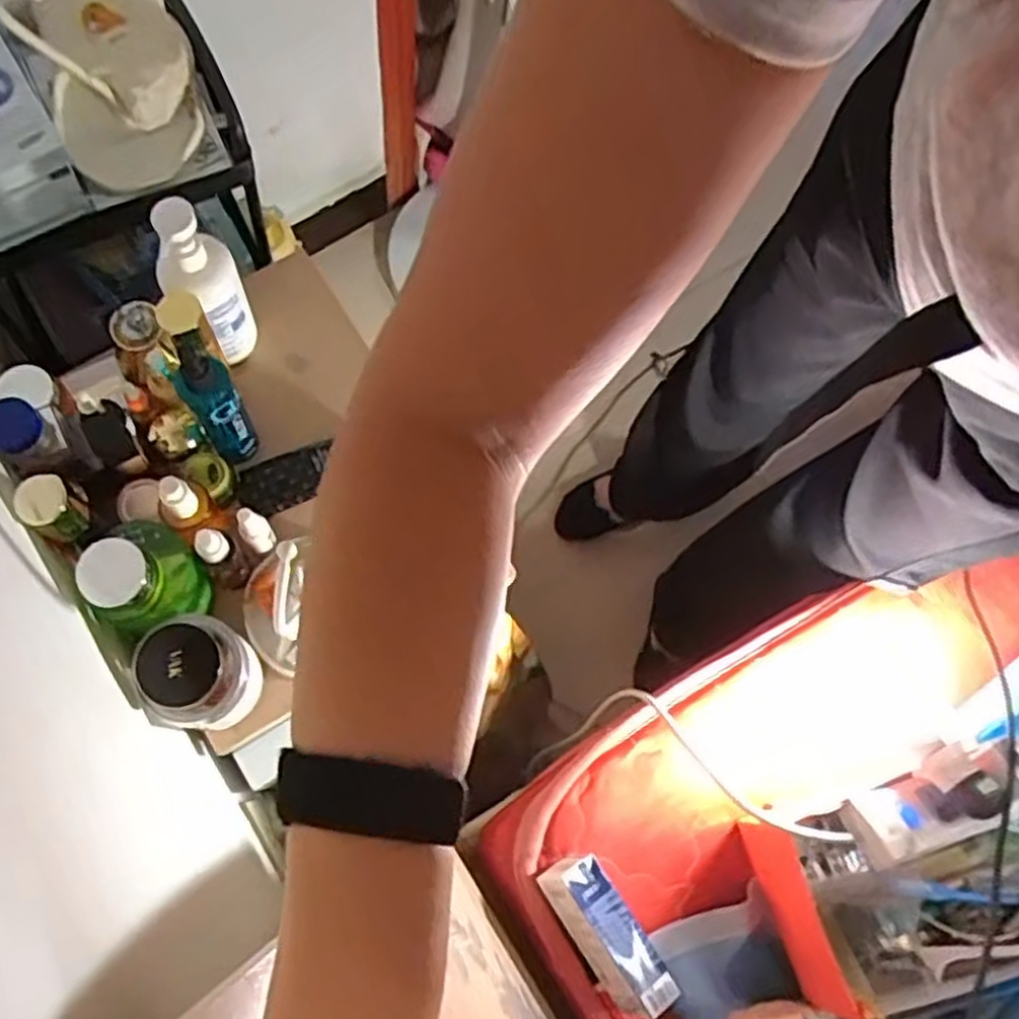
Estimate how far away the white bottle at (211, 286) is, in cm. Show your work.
Opposite edges: (150, 213), (256, 344)
Physical size ≈ 16.1 cm
Size in the image = sqrt((256 - 150)^2 + (344 - 213)^2) = 169 px
Focal length ≈ 780 px
Depth = focal length * physical size / size in the image = 780 * 16.1 / 169 = 74.3 cm
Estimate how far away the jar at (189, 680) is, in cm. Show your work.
Opposite edges: (132, 672), (263, 672)
Physical size ≈ 12.1 cm
Size in the image = 263 - 132 = 131 px
Depth = focal length * physical size / size in the image = 780 * 12.1 / 131 = 72.0 cm
